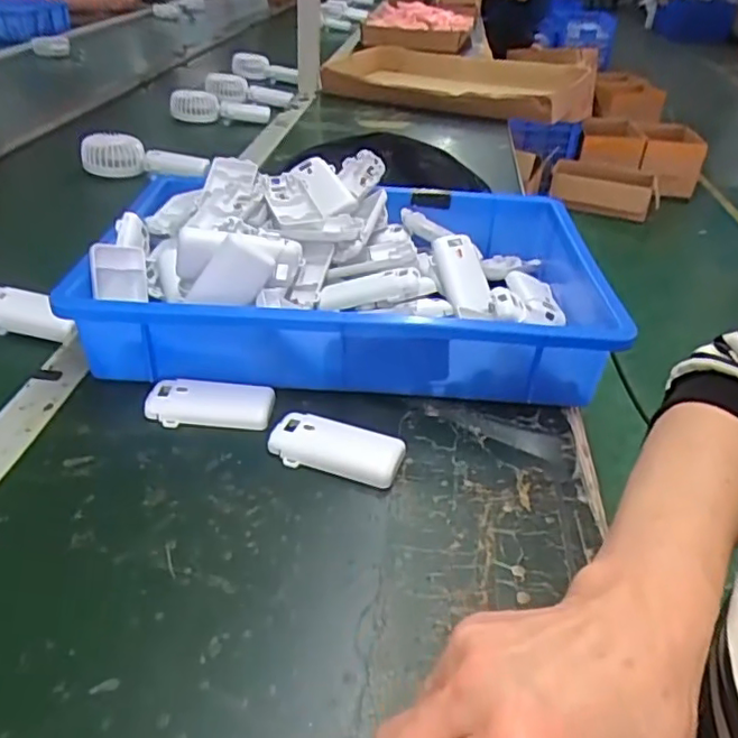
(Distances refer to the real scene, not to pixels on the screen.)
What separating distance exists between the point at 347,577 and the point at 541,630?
0.172 meters

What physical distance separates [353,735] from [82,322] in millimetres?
344

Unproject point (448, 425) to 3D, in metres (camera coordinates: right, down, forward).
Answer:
(0.061, 0.044, 0.504)

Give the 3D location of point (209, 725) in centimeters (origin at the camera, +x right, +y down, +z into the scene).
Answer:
(-7.5, 16.7, 30.7)

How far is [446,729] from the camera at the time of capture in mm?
216

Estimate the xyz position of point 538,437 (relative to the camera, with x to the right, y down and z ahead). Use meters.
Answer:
(0.128, 0.052, 0.491)

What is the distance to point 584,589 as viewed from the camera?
25.3cm

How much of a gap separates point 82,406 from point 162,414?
0.067 m

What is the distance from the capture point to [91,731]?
11.88 inches

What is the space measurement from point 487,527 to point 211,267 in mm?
284

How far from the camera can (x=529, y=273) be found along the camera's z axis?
0.698 m

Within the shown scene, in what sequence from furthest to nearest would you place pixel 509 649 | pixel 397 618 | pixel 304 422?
pixel 304 422, pixel 397 618, pixel 509 649

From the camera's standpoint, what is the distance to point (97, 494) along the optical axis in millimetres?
431

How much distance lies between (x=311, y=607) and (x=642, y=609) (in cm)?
19.1

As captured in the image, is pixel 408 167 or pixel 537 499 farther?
pixel 408 167

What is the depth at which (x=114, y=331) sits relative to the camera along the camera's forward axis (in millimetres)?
490

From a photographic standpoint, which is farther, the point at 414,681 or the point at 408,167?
the point at 408,167

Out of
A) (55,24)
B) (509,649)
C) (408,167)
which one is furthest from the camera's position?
(55,24)

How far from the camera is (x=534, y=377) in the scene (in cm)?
50.4

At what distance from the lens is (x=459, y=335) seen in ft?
1.559

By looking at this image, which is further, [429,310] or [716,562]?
[429,310]

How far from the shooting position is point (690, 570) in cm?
24.6

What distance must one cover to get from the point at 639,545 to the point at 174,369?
36.8 cm
